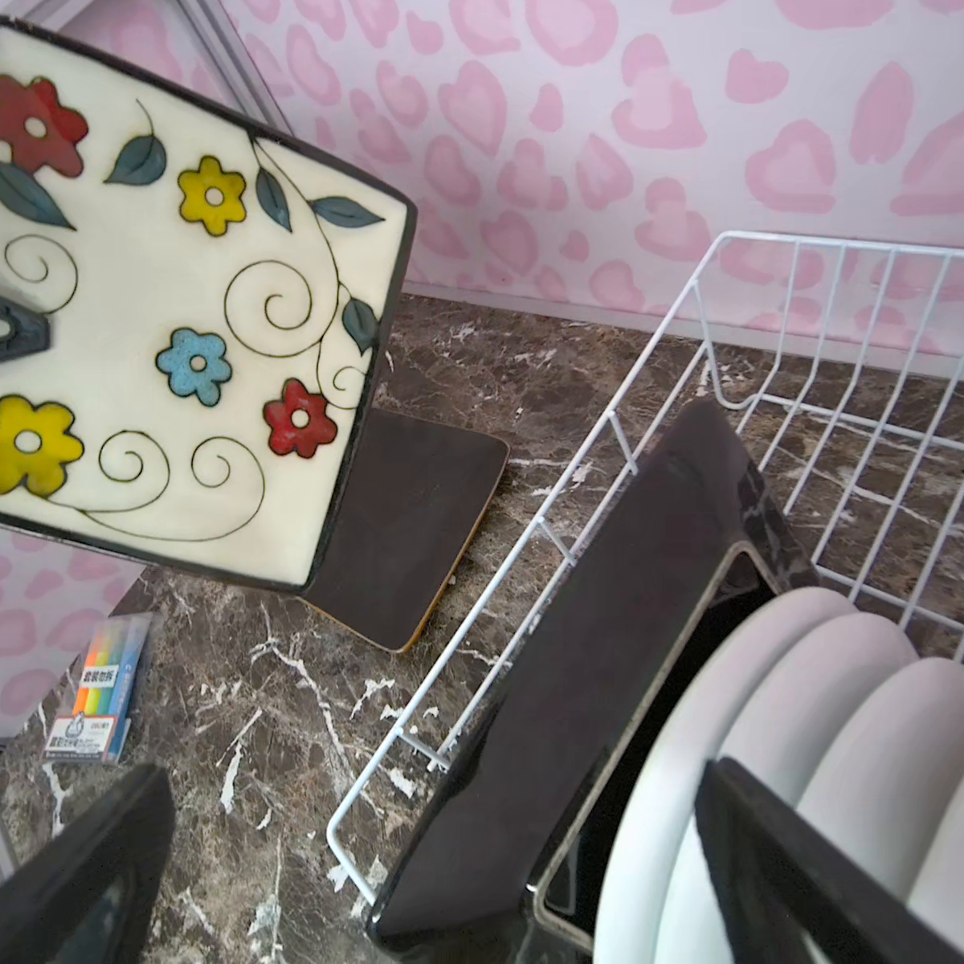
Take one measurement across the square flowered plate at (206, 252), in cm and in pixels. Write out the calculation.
True size ≈ 21.4 cm
Edge pixels: (73, 541), (208, 101)
Apparent size = √((208 - 73)² + (541 - 101)²) = 460 px
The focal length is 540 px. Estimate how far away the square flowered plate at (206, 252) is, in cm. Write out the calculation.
Distance = focal length · true size / apparent size = 540 · 21.4 / 460 = 25.1 cm
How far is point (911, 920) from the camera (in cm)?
5.9
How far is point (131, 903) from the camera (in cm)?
8.4
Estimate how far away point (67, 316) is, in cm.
26.2
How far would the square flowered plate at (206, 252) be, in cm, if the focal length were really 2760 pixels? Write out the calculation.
Distance = focal length · true size / apparent size = 2760 · 21.4 / 460 = 128.4 cm
